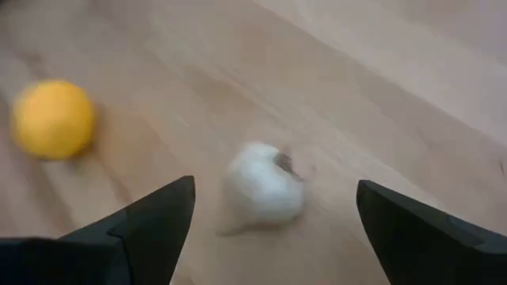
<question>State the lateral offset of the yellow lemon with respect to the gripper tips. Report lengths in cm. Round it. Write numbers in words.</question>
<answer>Left by sixteen centimetres</answer>
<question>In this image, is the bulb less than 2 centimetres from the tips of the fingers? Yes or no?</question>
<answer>No</answer>
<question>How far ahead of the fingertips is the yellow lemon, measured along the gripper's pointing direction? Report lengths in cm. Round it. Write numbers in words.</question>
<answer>Nine centimetres</answer>
